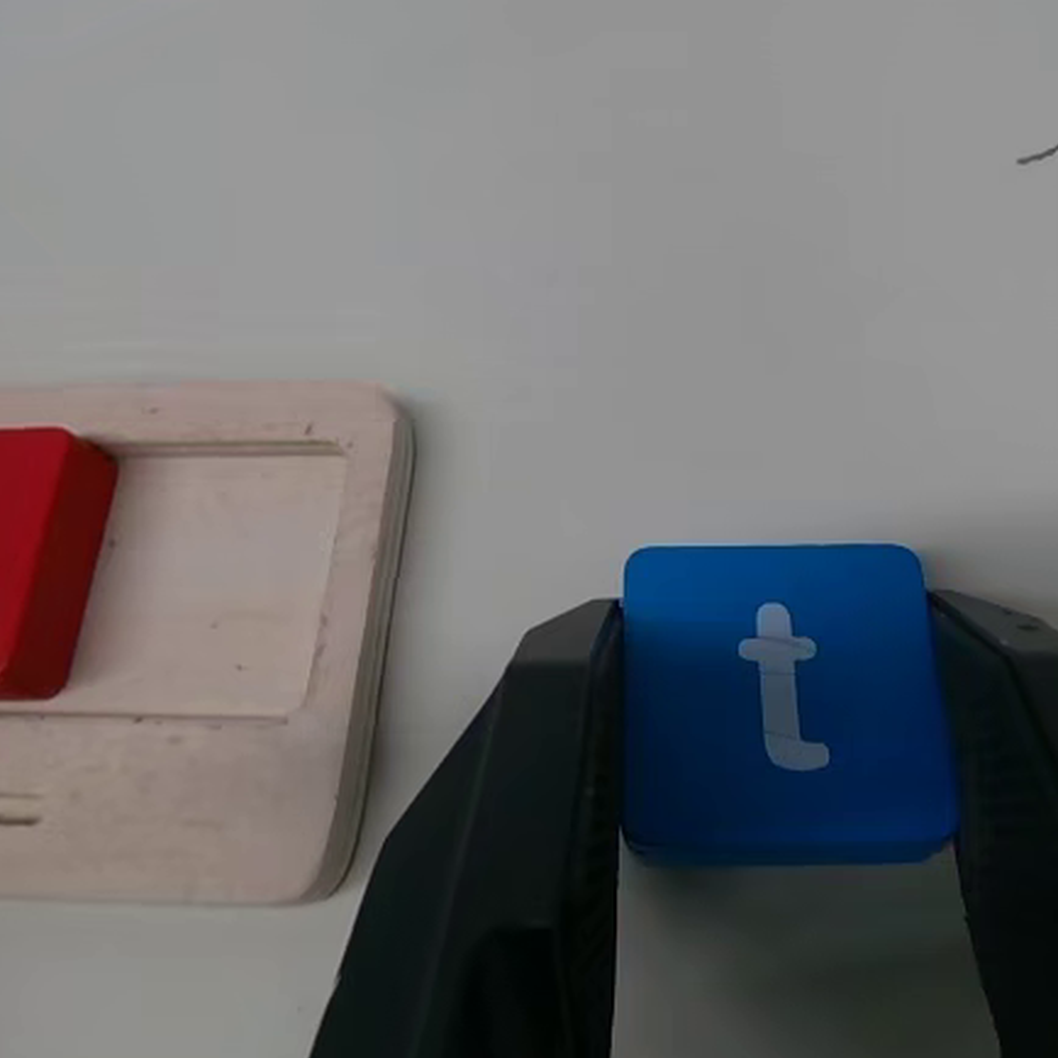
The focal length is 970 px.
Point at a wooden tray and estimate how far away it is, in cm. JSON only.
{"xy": [191, 769], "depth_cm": 11.2}
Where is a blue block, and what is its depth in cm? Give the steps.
Pixel: (781, 695)
Opposite edges: (791, 547), (791, 861)
Apparent size = 861 - 547 = 314 px
Actual size ≈ 3.4 cm
Depth = focal length * actual size / apparent size = 970 * 3.4 / 314 = 10.5 cm
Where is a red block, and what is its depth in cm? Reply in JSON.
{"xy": [8, 503], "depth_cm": 11.5}
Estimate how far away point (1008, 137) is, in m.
0.15
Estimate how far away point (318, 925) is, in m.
0.11
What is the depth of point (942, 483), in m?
0.13
